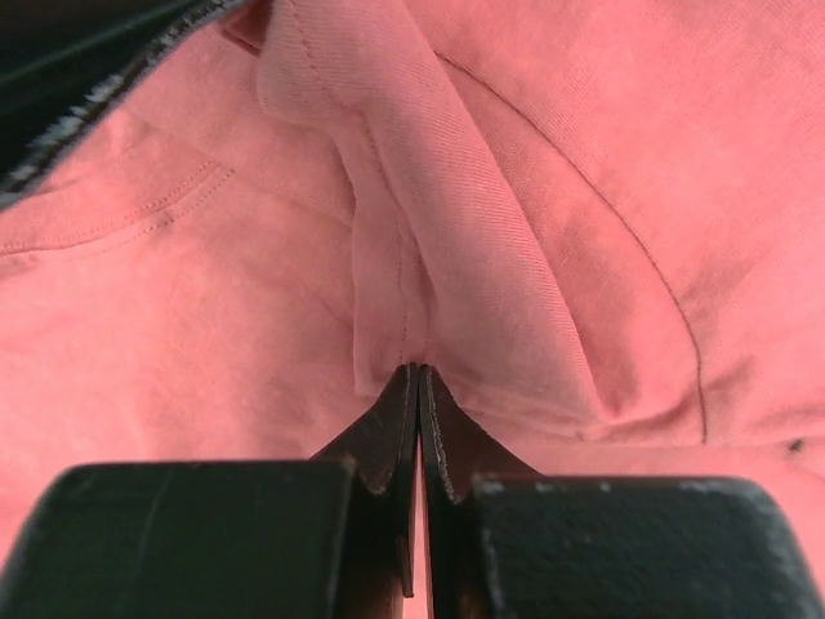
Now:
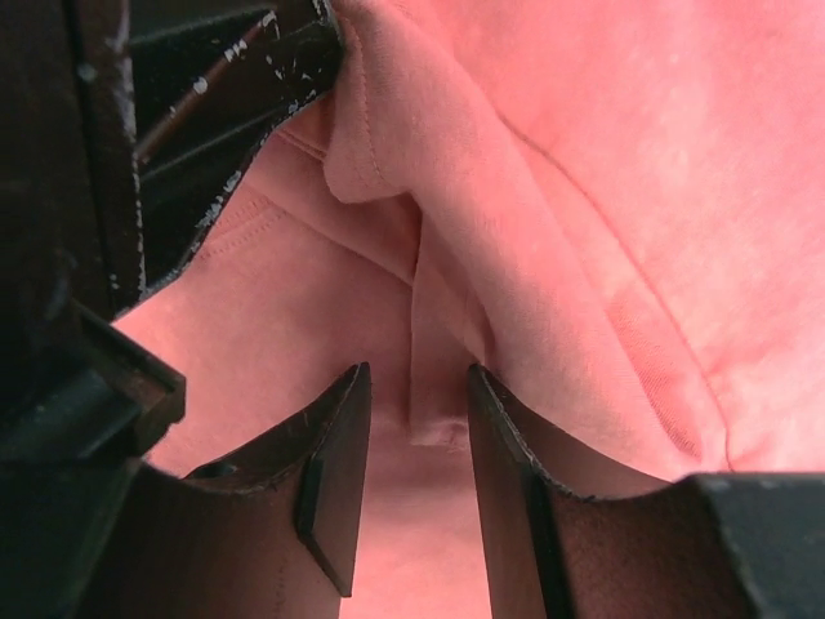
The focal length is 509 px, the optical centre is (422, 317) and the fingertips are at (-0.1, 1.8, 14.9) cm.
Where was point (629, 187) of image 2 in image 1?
[565, 96]
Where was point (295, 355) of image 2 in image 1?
[255, 308]
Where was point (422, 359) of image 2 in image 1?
[364, 308]
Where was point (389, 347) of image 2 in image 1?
[340, 295]
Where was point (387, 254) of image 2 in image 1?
[328, 199]
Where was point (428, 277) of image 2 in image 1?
[365, 221]
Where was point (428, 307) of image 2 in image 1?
[367, 253]
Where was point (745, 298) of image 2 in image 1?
[722, 209]
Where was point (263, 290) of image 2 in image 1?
[220, 248]
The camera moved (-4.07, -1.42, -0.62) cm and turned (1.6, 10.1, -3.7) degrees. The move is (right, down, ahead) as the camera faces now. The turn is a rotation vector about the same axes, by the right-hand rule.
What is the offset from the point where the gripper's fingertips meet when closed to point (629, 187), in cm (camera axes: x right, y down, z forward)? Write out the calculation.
Same point in image 1: (565, 96)
Lens distortion: small
Corrected for the turn = (565, 96) rotated by (-1.6, -10.1, 3.7) degrees = (484, 126)
Disparity in x = 484 - 629 = -145 px
Pixels from centre = 484 - 422 = 62 px
Depth = (focal length · move right - pixels from centre · move ahead) / disparity = (509 · (-4.07) - 62 · (-0.62)) / (-145) = (-2071.63 - (-38.44)) / (-145) = -2033.19 / (-145) = 14.0 cm
Right of the camera = (x - centre x) · depth / focal length = (629 - 422) · 14.0 / 509 = 5.7 cm
Down from the camera = (y - centre y) · depth / focal length = (187 - 317) · 14.0 / 509 = -3.6 cm
Offset = (right, down, depth) - fingertips = (5.7, -3.6, 14.0) - (-0.1, 1.8, 14.9) = (5.8, -5.4, -0.9) cm
Between the fingers? no
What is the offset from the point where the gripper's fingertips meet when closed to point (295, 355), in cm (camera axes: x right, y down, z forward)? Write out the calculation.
Same point in image 1: (255, 308)
Lens distortion: small
Corrected for the turn = (255, 308) rotated by (-1.6, -10.1, 3.7) degrees = (149, 307)
Disparity in x = 149 - 295 = -146 px
Pixels from centre = 149 - 422 = -273 px
Depth = (focal length · move right - pixels from centre · move ahead) / disparity = (509 · (-4.07) - (-273) · (-0.62)) / (-146) = (-2071.63 - 169.26) / (-146) = -2240.89 / (-146) = 15.3 cm
Right of the camera = (x - centre x) · depth / focal length = (295 - 422) · 15.3 / 509 = -3.8 cm
Down from the camera = (y - centre y) · depth / focal length = (355 - 317) · 15.3 / 509 = 1.1 cm
Offset = (right, down, depth) - fingertips = (-3.8, 1.1, 15.3) - (-0.1, 1.8, 14.9) = (-3.7, -0.7, 0.4) cm
Between the fingers? maybe
